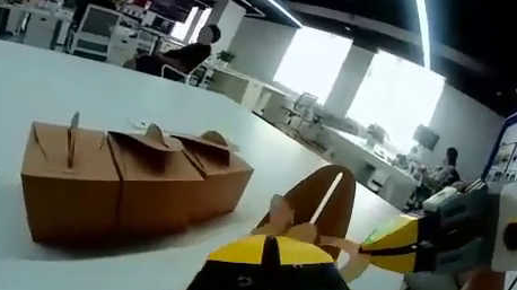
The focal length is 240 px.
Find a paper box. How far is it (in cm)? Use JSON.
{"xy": [225, 170], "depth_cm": 30.1}
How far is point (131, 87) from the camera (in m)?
0.711
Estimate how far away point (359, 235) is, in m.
0.453
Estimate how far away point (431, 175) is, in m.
2.749
